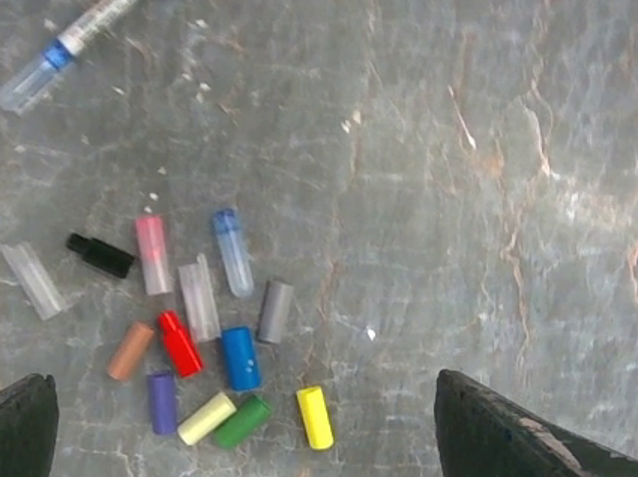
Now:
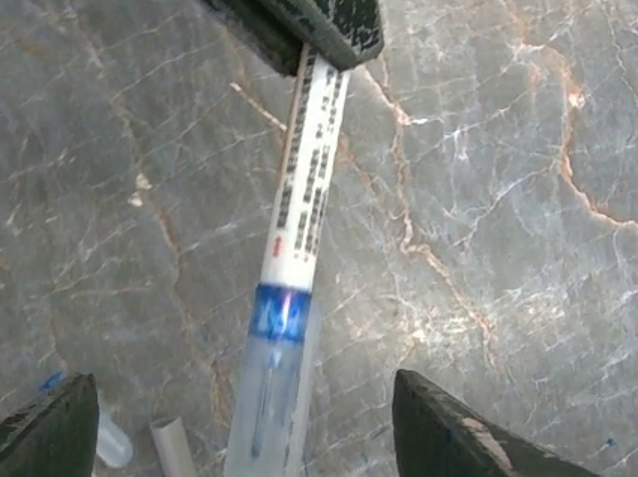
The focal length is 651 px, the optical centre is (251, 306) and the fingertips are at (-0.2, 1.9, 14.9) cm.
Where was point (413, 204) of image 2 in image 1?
[523, 227]
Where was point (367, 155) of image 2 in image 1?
[510, 179]
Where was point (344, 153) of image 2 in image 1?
[496, 169]
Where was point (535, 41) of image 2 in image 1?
out of view
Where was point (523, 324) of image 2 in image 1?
[554, 349]
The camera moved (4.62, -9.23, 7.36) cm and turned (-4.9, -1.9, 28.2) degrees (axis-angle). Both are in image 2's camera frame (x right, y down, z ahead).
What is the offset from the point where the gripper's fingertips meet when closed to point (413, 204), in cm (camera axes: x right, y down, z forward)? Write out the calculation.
In image 1: (523, 227)
Lens distortion: small
Corrected for the turn = (523, 227) rotated by (4.9, 1.9, -28.2) degrees = (468, 41)
Parallax in y = 41 - 204 = -163 px
Pixels from centre = 41 - 306 = -265 px
Depth = (focal length * move down - pixels from centre * move ahead) / parallax = (651 * (-9.23) - (-265) * 7.36) / (-163) = (-6008.73 - (-1950.4)) / (-163) = -4058.33 / (-163) = 24.9 cm
Right of the camera = (x - centre x) * depth / focal length = (413 - 251) * 24.9 / 651 = 6.2 cm
Down from the camera = (y - centre y) * depth / focal length = (204 - 306) * 24.9 / 651 = -3.9 cm
From the fingertips = (right, down, depth) - fingertips = (6.2, -3.9, 24.9) - (-0.2, 1.9, 14.9) = (6.4, -5.8, 10.0) cm
Would closing now pinch that exact spot? no
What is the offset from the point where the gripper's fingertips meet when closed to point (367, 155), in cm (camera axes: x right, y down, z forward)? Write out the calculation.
In image 1: (510, 179)
Lens distortion: small
Corrected for the turn = (510, 179) rotated by (4.9, 1.9, -28.2) degrees = (434, 2)
Parallax in y = 2 - 155 = -153 px
Pixels from centre = 2 - 306 = -304 px
Depth = (focal length * move down - pixels from centre * move ahead) / parallax = (651 * (-9.23) - (-304) * 7.36) / (-153) = (-6008.73 - (-2237.44)) / (-153) = -3771.29 / (-153) = 24.6 cm
Right of the camera = (x - centre x) * depth / focal length = (367 - 251) * 24.6 / 651 = 4.4 cm
Down from the camera = (y - centre y) * depth / focal length = (155 - 306) * 24.6 / 651 = -5.7 cm
From the fingertips = (right, down, depth) - fingertips = (4.4, -5.7, 24.6) - (-0.2, 1.9, 14.9) = (4.6, -7.6, 9.7) cm
Would closing now pinch that exact spot? no
